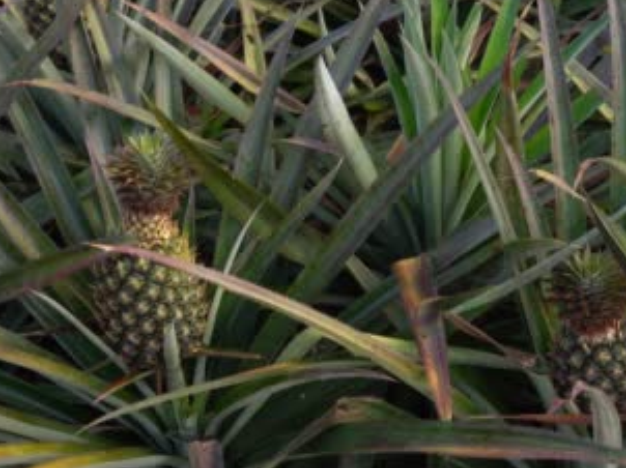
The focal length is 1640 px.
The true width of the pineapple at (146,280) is 10cm.
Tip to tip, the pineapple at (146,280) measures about 24cm.
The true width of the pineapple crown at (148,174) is 8cm.
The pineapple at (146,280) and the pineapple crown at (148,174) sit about 12cm from each other.
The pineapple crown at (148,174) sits 162cm from the camera.
